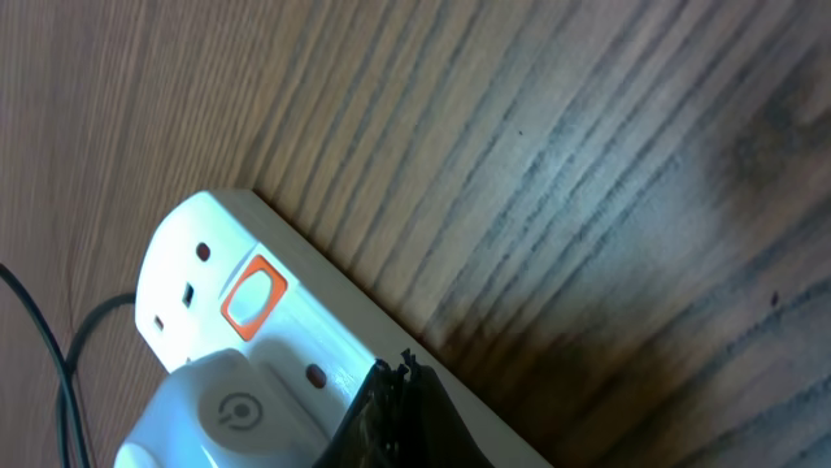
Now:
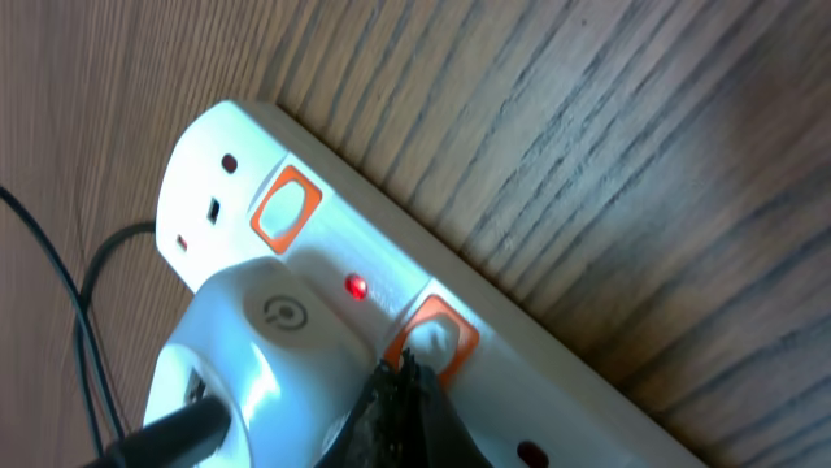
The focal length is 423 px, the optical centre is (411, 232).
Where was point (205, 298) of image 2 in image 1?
[164, 396]
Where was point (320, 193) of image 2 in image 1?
[285, 282]
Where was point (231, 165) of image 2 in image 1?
[205, 253]
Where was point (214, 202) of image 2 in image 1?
[189, 286]
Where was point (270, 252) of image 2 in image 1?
[237, 340]
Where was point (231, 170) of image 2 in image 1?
[205, 258]
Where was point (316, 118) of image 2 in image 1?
[288, 205]
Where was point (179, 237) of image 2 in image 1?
[157, 317]
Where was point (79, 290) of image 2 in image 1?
[65, 357]
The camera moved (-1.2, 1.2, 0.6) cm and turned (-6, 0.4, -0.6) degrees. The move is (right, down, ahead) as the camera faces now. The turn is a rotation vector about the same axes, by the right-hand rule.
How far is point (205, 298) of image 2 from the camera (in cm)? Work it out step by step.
Match in image 1: (164, 396)
Lens distortion: small
Corrected for the turn = (164, 396) rotated by (6, -0.4, 0.6) degrees = (167, 345)
Disparity in y = 345 - 298 = 47 px
Pixels from centre = 345 - 232 = 113 px
Depth = (focal length * move down - pixels from centre * move ahead) / disparity = (423 * 1.2 - 113 * 0.6) / 47 = (507.6 - 67.8) / 47 = 439.8 / 47 = 9.4 cm
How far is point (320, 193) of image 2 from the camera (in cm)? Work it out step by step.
Match in image 1: (285, 282)
Lens distortion: small
Corrected for the turn = (285, 282) rotated by (6, -0.4, 0.6) degrees = (282, 236)
Disparity in y = 236 - 193 = 43 px
Pixels from centre = 236 - 232 = 4 px
Depth = (focal length * move down - pixels from centre * move ahead) / disparity = (423 * 1.2 - 4 * 0.6) / 43 = (507.6 - 2.4) / 43 = 505.2 / 43 = 11.7 cm
